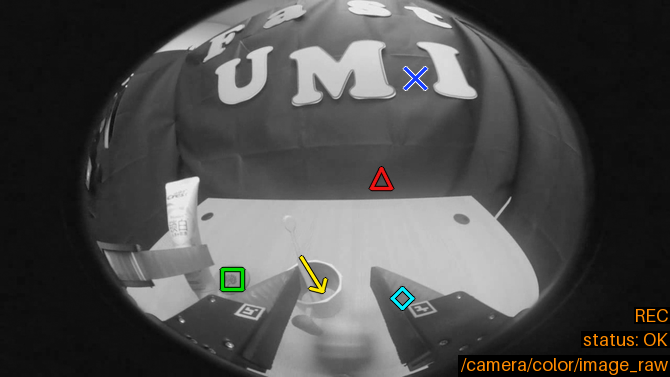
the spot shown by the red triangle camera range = 56.8 centimeters
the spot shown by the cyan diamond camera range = 8.5 centimeters
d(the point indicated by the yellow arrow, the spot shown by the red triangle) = 44.9 centimeters
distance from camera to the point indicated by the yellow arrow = 24.3 centimeters
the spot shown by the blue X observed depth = 39.1 centimeters
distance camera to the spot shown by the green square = 26.3 centimeters
